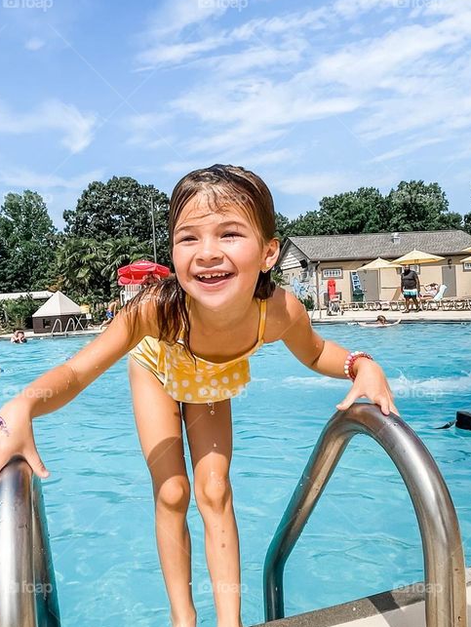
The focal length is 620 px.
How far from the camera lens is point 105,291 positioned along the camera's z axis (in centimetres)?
4751

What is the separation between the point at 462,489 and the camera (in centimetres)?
682

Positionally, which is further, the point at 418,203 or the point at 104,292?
the point at 418,203

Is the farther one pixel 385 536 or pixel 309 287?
pixel 309 287

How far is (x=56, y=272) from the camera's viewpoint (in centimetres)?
5314

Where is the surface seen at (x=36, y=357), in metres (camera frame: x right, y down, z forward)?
(-7.41, 1.63, 22.71)

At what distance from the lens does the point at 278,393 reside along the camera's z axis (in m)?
12.3

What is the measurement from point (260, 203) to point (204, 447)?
914 millimetres

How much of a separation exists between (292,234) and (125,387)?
66.2 meters

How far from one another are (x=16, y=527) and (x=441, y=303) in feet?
112

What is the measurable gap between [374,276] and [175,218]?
4199 cm

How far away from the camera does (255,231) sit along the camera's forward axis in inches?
80.6

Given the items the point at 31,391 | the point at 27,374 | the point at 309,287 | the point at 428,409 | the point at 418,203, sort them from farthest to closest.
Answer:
1. the point at 418,203
2. the point at 309,287
3. the point at 27,374
4. the point at 428,409
5. the point at 31,391

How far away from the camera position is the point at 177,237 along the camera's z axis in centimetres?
200

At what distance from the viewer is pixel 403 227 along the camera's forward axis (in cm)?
6738

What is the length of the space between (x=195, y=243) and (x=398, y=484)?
545 centimetres

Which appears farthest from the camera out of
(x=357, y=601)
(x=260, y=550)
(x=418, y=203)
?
(x=418, y=203)

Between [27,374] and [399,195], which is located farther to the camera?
[399,195]

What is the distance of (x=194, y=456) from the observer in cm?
230

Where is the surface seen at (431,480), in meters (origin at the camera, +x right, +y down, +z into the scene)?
(0.41, 0.35, 1.32)

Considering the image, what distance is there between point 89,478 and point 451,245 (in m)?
42.6

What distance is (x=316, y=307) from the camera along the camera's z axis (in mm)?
42192

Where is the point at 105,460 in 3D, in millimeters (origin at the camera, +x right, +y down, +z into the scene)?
(-1754, 1983, 8229)
